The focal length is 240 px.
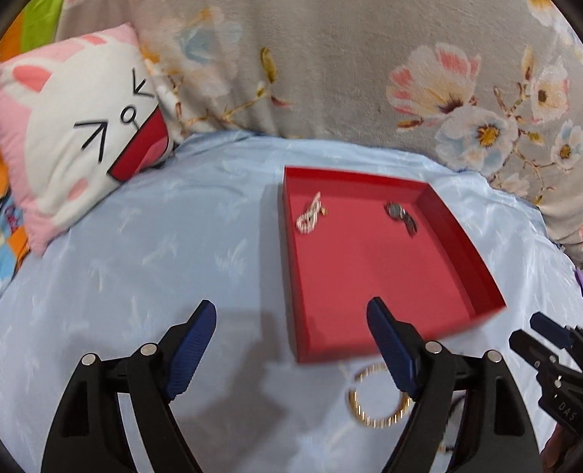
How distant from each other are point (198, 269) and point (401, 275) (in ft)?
0.761

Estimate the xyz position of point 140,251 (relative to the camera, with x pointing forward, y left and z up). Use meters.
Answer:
(0.235, 0.178, -0.018)

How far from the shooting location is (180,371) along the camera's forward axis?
2.62 inches

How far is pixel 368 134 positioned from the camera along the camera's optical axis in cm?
43.1

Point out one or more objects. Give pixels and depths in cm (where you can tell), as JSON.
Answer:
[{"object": "gold bracelet", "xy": [377, 418]}, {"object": "red tray", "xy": [476, 272], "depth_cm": 23.1}, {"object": "grey floral blanket", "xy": [347, 65], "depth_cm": 31.8}]

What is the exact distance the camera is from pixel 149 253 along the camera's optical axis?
0.236m

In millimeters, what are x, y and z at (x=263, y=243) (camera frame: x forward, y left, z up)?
(271, 32, -8)

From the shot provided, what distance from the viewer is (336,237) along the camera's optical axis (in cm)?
29.0

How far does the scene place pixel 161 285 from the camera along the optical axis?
0.210 m

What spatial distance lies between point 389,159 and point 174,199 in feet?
1.305

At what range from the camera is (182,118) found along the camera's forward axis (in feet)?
1.369

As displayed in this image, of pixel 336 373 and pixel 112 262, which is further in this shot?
pixel 112 262

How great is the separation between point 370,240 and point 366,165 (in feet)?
0.574

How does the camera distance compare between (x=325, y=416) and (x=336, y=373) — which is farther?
(x=336, y=373)

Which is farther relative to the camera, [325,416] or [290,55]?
[290,55]

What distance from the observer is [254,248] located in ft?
0.867

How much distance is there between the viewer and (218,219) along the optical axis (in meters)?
0.289

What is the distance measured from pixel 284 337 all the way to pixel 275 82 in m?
0.406
